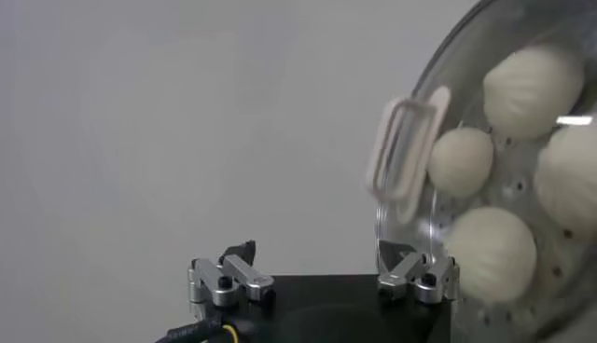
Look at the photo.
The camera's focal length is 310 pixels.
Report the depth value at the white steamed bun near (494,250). approx. 24.3 centimeters
